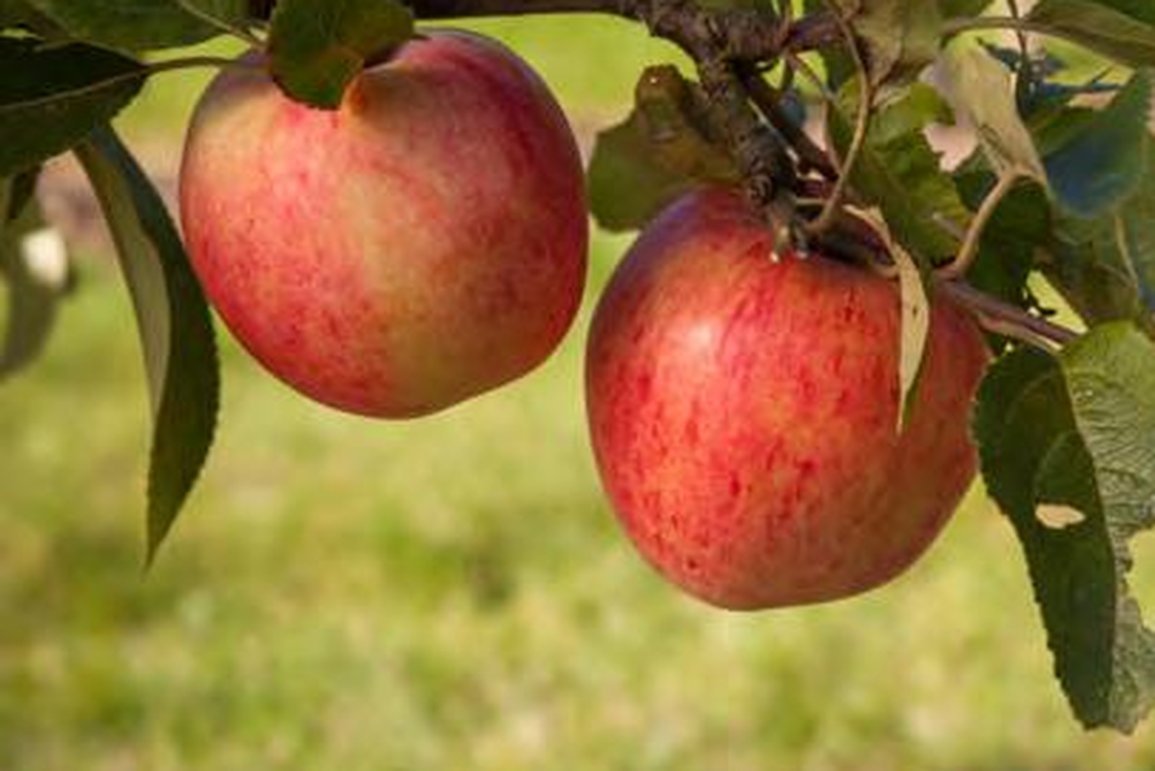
- the ripe apple near (x=772, y=413), width
Say it as you would aloud.
- seventy-five millimetres
- Work out how long the leaf near (x=157, y=328) is. Say it as you would aloud.
- eighty millimetres
